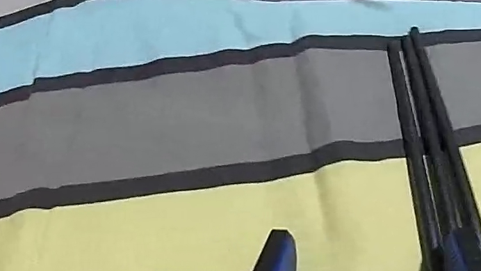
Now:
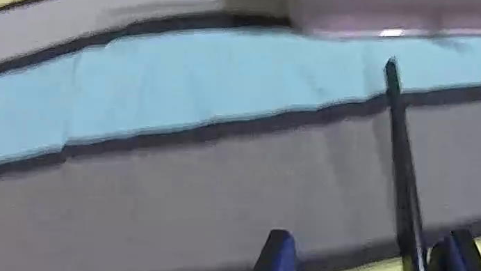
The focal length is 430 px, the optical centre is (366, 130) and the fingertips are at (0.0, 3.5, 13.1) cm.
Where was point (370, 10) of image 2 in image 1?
out of view
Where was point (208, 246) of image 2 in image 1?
[142, 159]
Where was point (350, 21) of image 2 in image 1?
out of view
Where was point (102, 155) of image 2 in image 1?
[63, 87]
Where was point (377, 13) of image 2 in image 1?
out of view
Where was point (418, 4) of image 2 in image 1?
out of view
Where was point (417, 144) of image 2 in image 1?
[334, 79]
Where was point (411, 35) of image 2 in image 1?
out of view
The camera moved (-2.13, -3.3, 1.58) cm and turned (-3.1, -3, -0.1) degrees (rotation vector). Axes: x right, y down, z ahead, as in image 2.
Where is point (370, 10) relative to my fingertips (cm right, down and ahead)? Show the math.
Same point in image 1: out of view, so can't triangulate
Depth ~ 16.6 cm
Right of the camera = (x - centre x) * depth / focal length = (370 - 366) * 16.6 / 430 = 0.2 cm
Down from the camera = (y - centre y) * depth / focal length = (10 - 130) * 16.6 / 430 = -4.6 cm
Offset = (right, down, depth) - fingertips = (0.2, -4.6, 16.6) - (0.0, 3.5, 13.1) = (0.2, -8.1, 3.5) cm
Between the fingers? no
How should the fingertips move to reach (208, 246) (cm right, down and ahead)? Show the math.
Same point in image 1: (142, 159)
Lens distortion: significant, but it mostly cancels in the depth
Corrected for the turn = (142, 159) rotated by (3.1, 3, 0.1) degrees = (170, 135)
Disparity in y = 135 - 246 = -111 px
Pixels from centre = 135 - 130 = 5 px
Depth = (focal length * move down - pixels from centre * move ahead) / disparity = (430 * (-3.3) - 5 * 1.58) / (-111) = (-1419 - 7.9) / (-111) = -1426.9 / (-111) = 12.9 cm
Right of the camera ~ -5.1 cm
Down from the camera ~ 3.8 cm
Offset = (right, down, depth) - fingertips = (-5.1, 3.8, 12.9) - (0.0, 3.5, 13.1) = (-5.1, 0.3, -0.2) cm
Between the fingers? no
